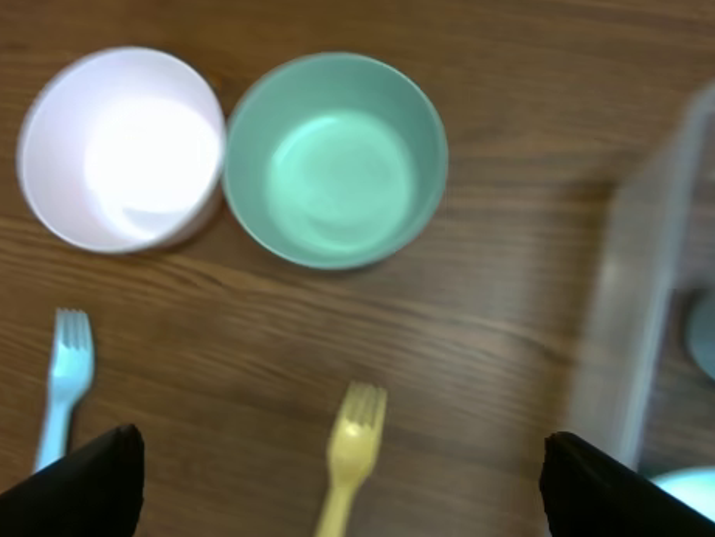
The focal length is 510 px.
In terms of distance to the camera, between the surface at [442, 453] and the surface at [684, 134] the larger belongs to the surface at [442, 453].
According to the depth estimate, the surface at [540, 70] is 31.9 centimetres from the camera.
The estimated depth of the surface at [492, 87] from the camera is 31.9 centimetres.
